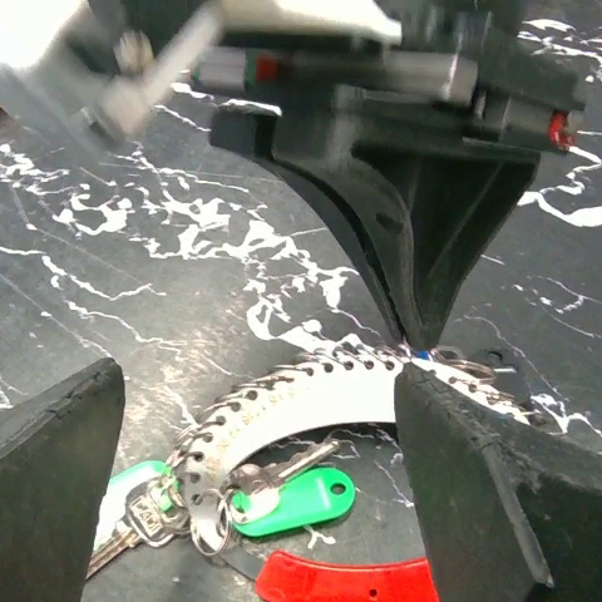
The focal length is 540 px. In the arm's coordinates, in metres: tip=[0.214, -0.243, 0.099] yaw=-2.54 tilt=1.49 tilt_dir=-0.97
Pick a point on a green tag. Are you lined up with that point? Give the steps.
Green tag: at (317, 494)
Spot straight below the gripper: (270, 469)
Gap right in the image ≈ 0.019 m
Gap up in the image ≈ -0.012 m
Image right, in the arm's axes = (cos(yaw), sin(yaw)) = (cos(-2.54), sin(-2.54)) = (-0.824, -0.566)
Image up, in the arm's axes = (-sin(yaw), cos(yaw)) = (0.566, -0.824)
Move = gap right · image right + gap up · image up = 0.019 · (-0.824, -0.566) + (-0.012) · (0.566, -0.824) = (-0.022, -0.001) m
Target = tip + move = (0.214, -0.243) + (-0.022, -0.001) = (0.192, -0.244) m
Length of the move = √((-0.022)² + (-0.001)²) = 0.022 m
Lined up (within 0.02 m)? 0.022 ≥ 0.02, so no
